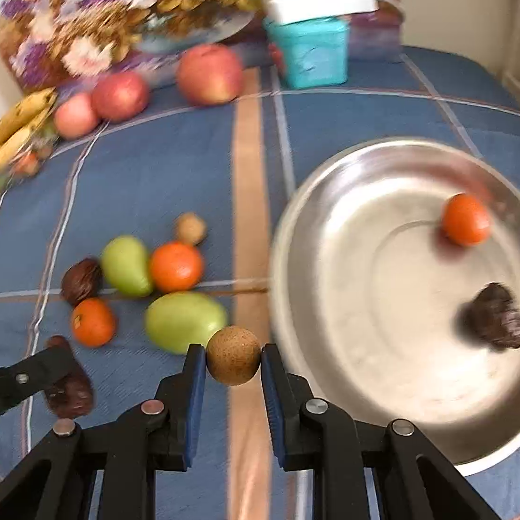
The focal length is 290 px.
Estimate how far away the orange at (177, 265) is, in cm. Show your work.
Real size ≈ 3.8 cm
Endpoints: (149, 269), (203, 262)
Size in the image = √((203 - 149)² + (269 - 262)²) = 54 px
Distance = focal length · real size / size in the image = 290 · 3.8 / 54 = 20.4 cm
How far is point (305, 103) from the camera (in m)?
0.253
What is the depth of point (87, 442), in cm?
6.4
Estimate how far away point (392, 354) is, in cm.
15.4
